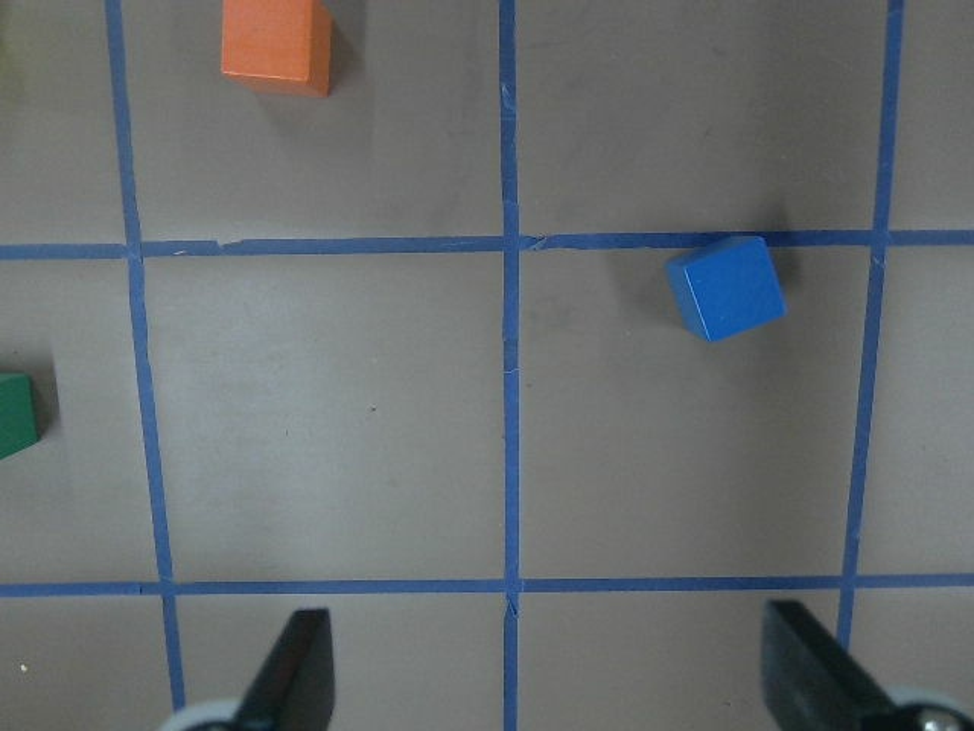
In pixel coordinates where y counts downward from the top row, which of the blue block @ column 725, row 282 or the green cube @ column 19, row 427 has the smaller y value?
the blue block

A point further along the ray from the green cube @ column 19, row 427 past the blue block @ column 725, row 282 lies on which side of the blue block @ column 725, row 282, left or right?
right

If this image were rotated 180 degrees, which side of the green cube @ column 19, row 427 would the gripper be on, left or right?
left

